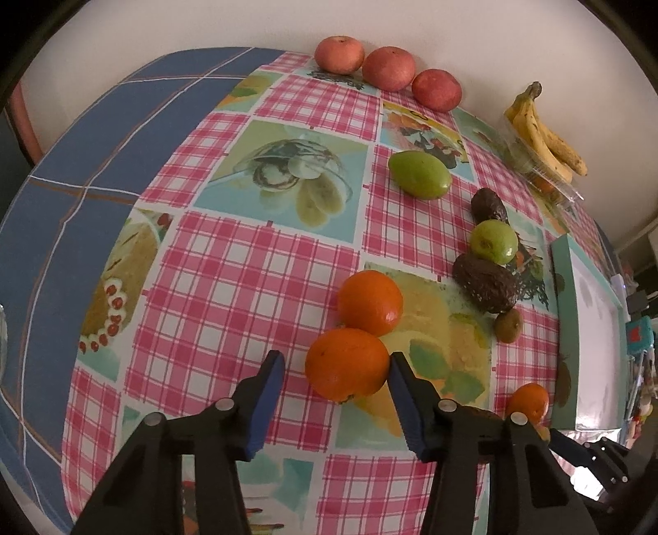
**Question:** Is point x=239, y=242 more than 0.2 m from where the picture was taken?
**Answer:** no

**Question:** What is the direct line distance between point x=221, y=266 and point x=334, y=361 in metres? Just the number.
**Answer:** 0.088

**Question:** How far away does point x=454, y=213 sit from the point where this was shot in metres? Just the number.
**Answer:** 0.204

**Question:** Between point x=432, y=346 and point x=254, y=410, what's closest to the camera?
**Answer:** point x=254, y=410

